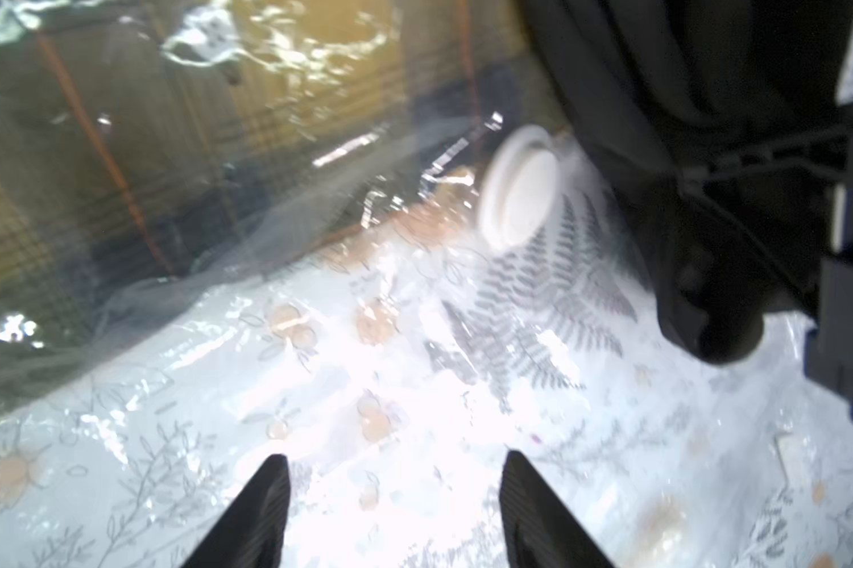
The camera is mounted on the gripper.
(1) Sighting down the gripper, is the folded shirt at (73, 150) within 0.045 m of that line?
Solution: nope
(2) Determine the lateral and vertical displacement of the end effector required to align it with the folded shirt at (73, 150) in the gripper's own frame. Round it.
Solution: Left by 9 cm; up by 6 cm.
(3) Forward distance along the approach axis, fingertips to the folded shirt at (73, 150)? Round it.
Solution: About 4 cm.
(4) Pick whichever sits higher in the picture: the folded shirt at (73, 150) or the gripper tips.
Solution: The folded shirt at (73, 150).
